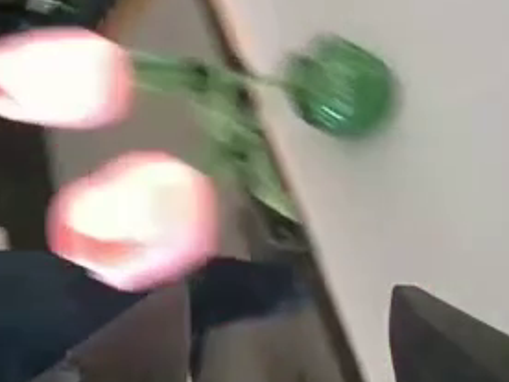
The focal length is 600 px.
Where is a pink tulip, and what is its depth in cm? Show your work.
Location: (54, 72)
Endpoints: (48, 28), (48, 126)
Size in pixels = 126 − 28 = 98 px
True size ≈ 3.2 cm
Distance from the camera = focal length × true size / size in pixels = 600 × 3.2 / 98 = 19.6 cm
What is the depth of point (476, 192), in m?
0.390
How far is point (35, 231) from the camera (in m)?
2.393
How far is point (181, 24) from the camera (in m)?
1.990
